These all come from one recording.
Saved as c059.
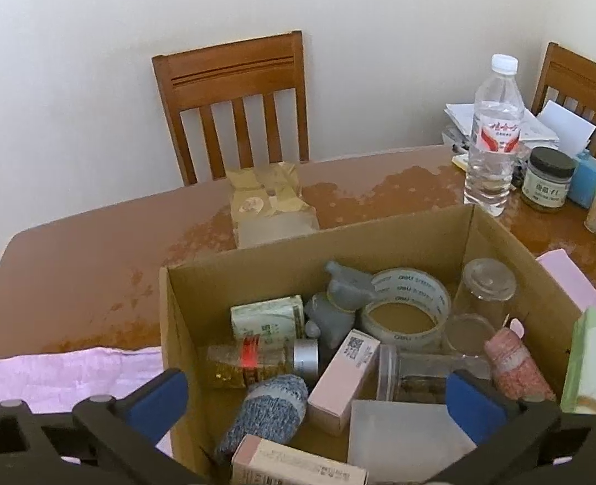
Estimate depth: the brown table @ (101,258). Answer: 0.505 m
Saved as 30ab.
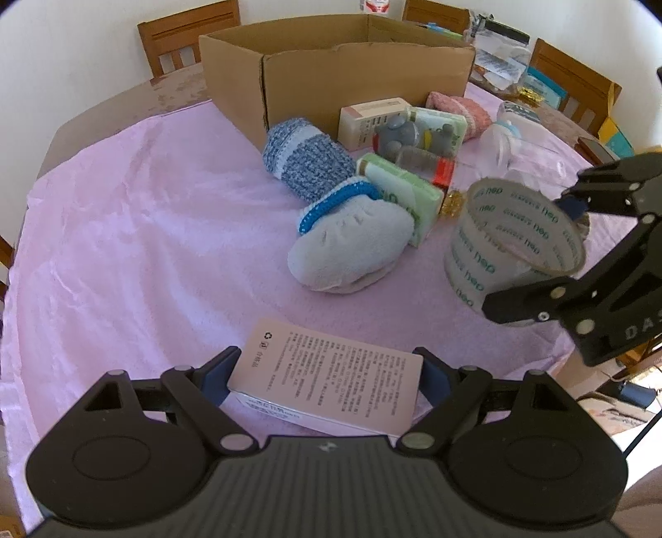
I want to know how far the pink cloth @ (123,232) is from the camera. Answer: 0.220 m
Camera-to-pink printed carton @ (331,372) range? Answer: 0.125 m
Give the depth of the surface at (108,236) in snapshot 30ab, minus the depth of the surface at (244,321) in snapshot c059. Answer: -0.128 m
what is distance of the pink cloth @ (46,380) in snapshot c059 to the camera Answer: 0.348 m
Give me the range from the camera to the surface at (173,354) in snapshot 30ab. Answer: 0.166 m
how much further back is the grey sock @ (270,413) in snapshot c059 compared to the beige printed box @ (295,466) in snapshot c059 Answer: 0.046 m
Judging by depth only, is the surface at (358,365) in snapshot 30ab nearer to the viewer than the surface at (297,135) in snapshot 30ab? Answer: yes
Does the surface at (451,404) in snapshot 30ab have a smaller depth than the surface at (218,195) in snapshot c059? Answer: yes
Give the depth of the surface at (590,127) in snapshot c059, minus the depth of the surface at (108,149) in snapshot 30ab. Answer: 0.679 m
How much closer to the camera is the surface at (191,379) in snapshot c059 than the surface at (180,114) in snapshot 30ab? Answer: 0.060 m
